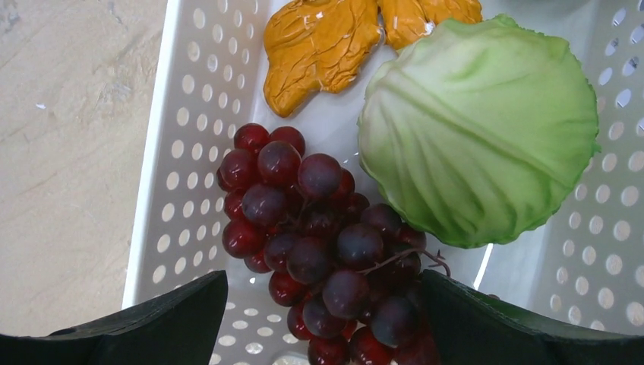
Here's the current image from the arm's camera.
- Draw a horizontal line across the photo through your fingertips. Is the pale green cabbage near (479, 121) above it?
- Yes.
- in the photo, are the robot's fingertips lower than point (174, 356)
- No.
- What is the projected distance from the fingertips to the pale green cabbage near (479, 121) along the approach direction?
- Estimated 1.4 centimeters.
